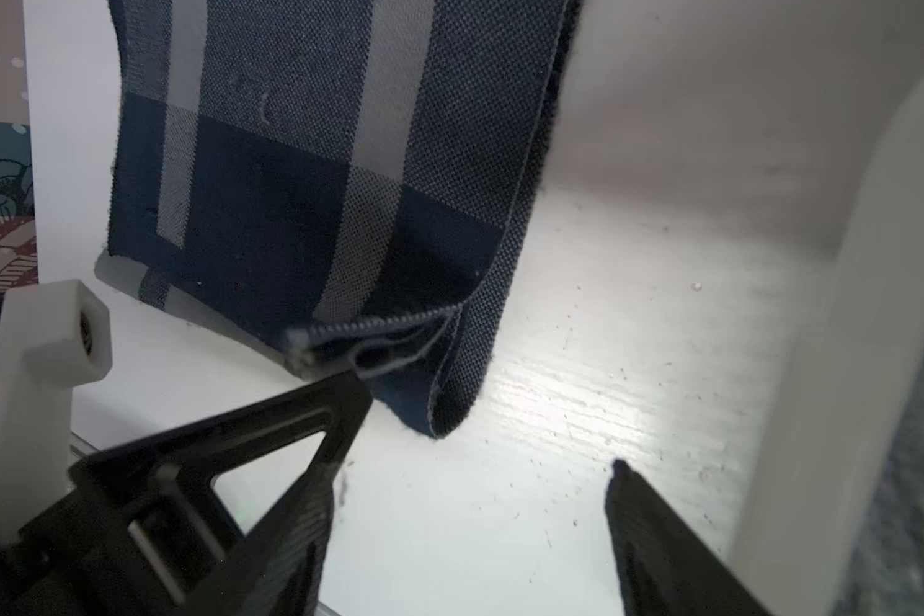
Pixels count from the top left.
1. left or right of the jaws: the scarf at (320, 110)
left
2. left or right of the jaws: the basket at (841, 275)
right
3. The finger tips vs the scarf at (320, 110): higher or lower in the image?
lower
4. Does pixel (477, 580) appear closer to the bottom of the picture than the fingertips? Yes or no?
yes
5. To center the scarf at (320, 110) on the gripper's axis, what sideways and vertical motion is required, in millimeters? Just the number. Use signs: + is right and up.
[-74, 55]
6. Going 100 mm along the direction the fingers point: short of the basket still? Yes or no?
no
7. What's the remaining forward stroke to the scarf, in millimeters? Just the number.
154
